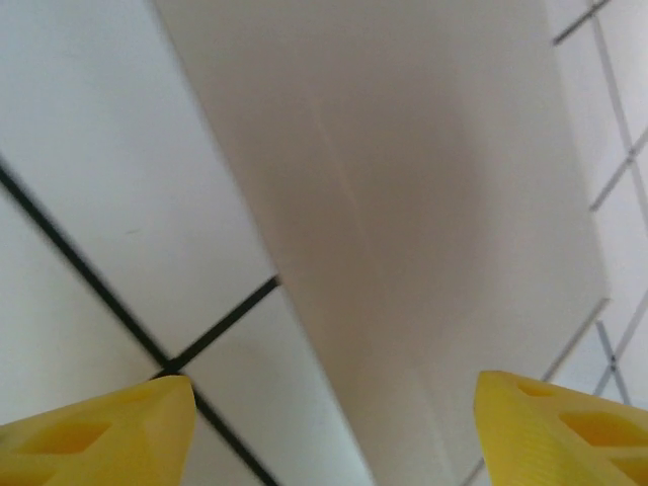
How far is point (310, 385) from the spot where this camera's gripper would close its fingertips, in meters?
0.046

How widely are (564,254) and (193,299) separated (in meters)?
0.208

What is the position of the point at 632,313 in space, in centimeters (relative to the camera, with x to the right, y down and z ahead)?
(21.7, 4.6, 27.8)

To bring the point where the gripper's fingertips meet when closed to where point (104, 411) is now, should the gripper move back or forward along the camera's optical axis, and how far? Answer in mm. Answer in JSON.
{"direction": "back", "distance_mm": 20}

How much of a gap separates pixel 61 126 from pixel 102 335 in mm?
53

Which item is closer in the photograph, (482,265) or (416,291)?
(416,291)

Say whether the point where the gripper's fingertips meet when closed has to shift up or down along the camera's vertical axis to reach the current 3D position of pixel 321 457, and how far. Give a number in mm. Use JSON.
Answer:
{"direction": "down", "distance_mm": 39}

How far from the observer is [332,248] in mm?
141

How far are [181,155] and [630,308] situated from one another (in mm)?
311

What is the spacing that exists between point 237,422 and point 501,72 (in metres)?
0.192

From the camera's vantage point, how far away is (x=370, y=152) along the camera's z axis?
0.149 metres

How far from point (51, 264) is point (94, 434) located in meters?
0.046

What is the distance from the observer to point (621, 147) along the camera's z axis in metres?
0.265

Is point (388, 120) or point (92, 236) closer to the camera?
point (92, 236)

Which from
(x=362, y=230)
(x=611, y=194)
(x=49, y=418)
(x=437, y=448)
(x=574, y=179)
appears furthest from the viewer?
(x=611, y=194)

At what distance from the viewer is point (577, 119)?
0.764ft

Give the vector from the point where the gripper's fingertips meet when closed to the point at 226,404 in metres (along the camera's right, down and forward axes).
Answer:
(-0.032, 0.013, 0.028)

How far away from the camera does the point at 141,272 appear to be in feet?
0.353

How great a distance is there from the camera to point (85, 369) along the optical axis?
101mm

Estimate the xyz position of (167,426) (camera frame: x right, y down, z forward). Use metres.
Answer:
(-0.032, 0.037, 0.081)

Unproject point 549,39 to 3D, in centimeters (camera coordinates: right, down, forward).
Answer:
(12.3, -11.3, 21.5)

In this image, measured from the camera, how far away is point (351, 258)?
5.72 inches

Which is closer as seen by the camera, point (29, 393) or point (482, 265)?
point (29, 393)

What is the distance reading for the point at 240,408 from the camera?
123 millimetres

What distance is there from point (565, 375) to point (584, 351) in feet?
0.082

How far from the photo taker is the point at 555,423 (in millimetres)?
65

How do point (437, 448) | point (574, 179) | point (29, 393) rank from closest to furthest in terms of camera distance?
point (29, 393)
point (437, 448)
point (574, 179)
